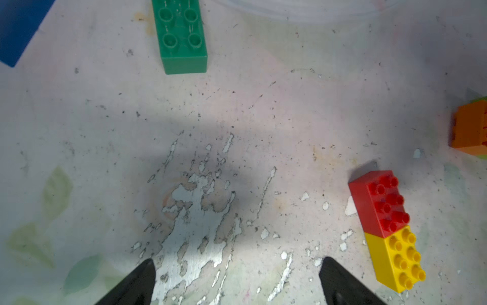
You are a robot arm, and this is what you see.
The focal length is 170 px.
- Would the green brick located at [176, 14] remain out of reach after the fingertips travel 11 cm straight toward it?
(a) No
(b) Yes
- b
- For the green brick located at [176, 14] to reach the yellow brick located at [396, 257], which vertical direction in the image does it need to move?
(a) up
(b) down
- b
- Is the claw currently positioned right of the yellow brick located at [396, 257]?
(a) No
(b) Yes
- a
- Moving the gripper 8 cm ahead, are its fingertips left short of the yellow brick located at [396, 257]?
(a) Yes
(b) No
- b
